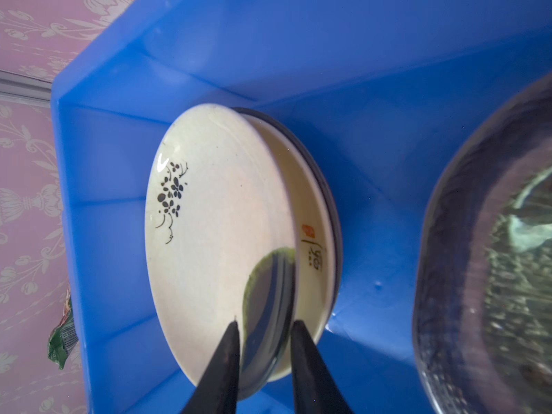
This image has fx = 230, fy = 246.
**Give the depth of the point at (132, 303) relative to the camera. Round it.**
18 cm

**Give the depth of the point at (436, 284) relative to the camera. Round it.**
10 cm

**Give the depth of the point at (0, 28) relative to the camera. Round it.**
29 cm

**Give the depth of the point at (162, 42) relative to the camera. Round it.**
9 cm

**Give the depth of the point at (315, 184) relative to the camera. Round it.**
11 cm

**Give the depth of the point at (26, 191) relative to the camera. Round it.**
44 cm

